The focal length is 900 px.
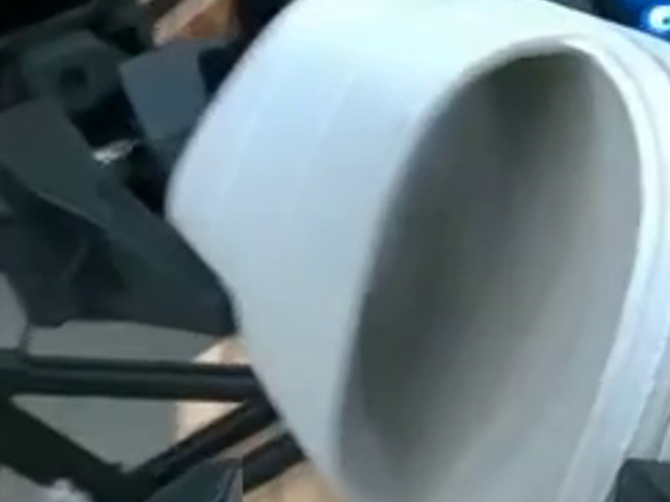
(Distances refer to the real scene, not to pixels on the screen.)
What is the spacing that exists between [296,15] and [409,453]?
0.083 meters

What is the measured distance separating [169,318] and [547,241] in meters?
0.099

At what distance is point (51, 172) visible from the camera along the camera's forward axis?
0.211 metres

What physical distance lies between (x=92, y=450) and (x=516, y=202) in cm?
58.9

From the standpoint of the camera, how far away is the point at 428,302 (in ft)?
0.529

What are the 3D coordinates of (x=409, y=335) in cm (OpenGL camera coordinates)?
(1.4, -1.6, -16.3)

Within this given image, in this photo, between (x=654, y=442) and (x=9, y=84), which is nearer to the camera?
(x=654, y=442)

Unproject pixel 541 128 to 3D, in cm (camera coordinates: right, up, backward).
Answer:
(3.2, 1.9, -14.0)

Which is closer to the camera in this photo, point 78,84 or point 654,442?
point 654,442

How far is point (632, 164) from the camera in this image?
0.394 ft

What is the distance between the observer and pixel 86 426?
0.689m

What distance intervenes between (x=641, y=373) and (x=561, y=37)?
0.049 m

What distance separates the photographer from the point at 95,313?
0.230 metres

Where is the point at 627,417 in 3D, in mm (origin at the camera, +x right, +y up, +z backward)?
(37, -21, -112)

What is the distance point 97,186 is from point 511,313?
10.8 cm

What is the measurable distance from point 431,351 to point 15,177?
4.28 inches

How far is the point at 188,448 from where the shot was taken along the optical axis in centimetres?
73.8

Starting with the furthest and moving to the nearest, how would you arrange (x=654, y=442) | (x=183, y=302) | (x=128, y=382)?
(x=128, y=382), (x=183, y=302), (x=654, y=442)

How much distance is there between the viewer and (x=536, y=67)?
0.139 meters

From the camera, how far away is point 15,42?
0.785ft

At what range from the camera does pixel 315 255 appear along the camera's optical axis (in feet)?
0.495

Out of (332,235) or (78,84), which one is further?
(78,84)

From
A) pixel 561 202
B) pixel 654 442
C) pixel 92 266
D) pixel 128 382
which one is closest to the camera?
pixel 654 442
